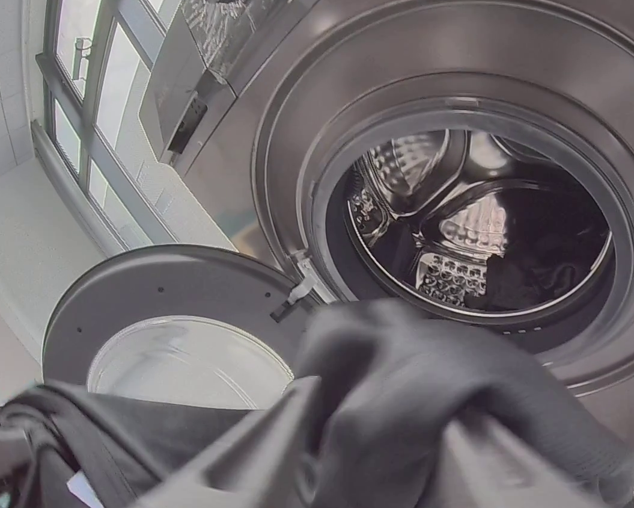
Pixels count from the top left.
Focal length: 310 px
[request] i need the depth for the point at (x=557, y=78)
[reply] I'd say 13.2 centimetres.
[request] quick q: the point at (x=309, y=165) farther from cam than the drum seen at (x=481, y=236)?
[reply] Nope.
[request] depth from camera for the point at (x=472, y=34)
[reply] Around 14.3 centimetres.
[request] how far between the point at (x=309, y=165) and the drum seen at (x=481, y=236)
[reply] roughly 40.2 centimetres
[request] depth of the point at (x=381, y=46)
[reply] The camera is 17.8 centimetres from the point at (x=381, y=46).
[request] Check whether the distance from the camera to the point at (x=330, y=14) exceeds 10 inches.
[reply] Nope.
